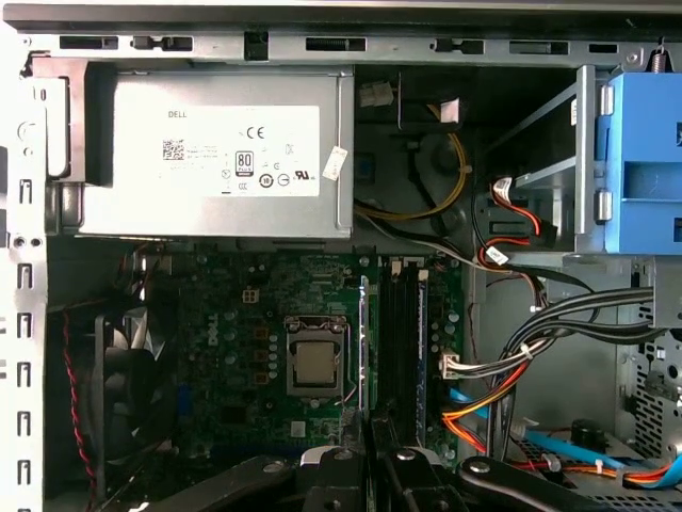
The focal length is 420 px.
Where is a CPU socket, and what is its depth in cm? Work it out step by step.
Location: (315, 338)
Edge pixels: (317, 316), (317, 397)
Size in the image = 397 - 316 = 81 px
True size: about 6.5 cm
Distance = focal length * true size / size in the image = 420 * 6.5 / 81 = 33.7 cm
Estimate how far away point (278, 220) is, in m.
0.20
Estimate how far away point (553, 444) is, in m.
0.31
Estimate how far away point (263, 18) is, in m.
0.18
